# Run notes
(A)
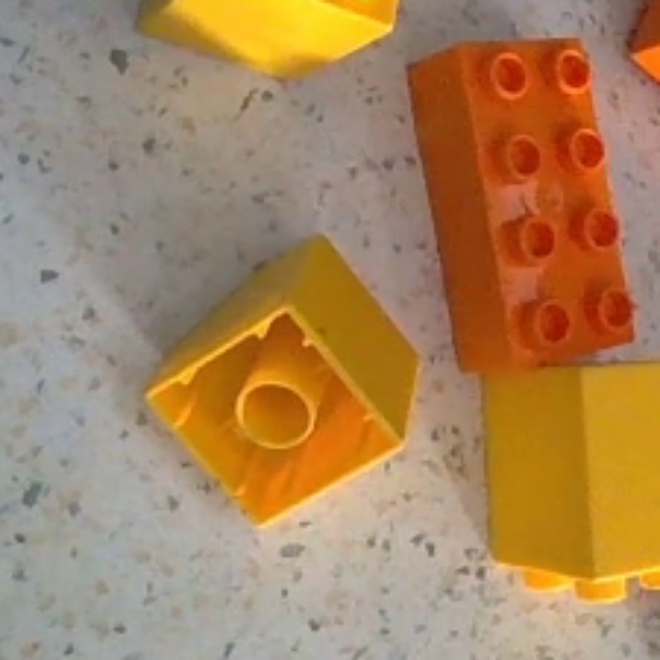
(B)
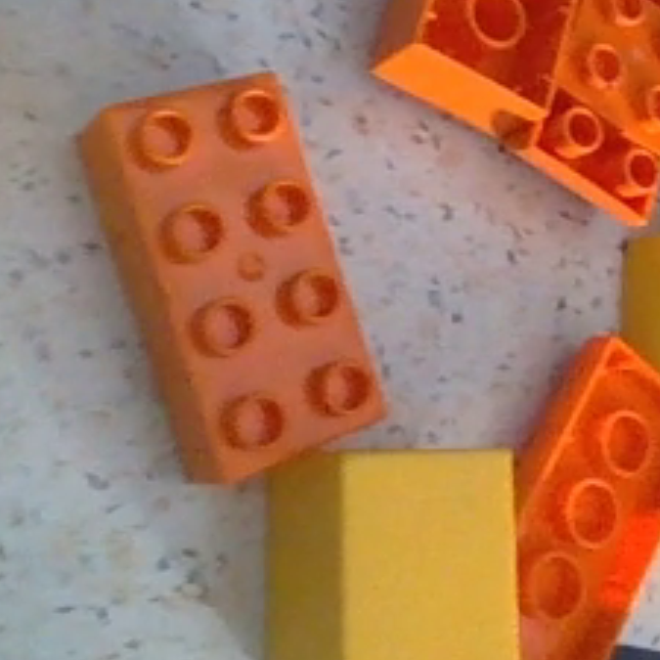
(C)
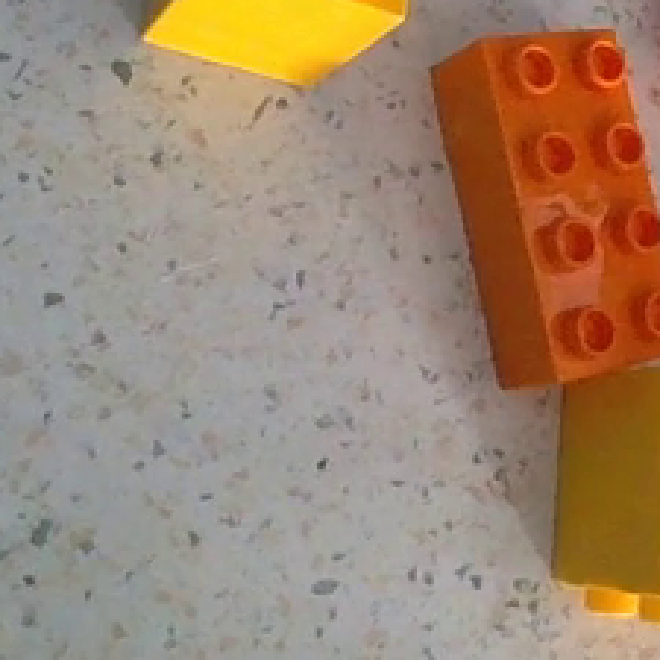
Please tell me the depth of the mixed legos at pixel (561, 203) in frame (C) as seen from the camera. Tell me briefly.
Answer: I'd estimate 0.207 meters.
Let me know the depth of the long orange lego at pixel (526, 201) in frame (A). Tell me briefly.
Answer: It's about 0.223 meters away.
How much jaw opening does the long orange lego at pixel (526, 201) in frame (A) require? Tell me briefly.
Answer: I'd put it at 0.036 meters.
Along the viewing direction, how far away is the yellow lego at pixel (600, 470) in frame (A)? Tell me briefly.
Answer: That's 0.206 meters.
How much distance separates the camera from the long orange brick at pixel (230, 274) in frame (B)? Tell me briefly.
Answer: Around 0.187 meters.
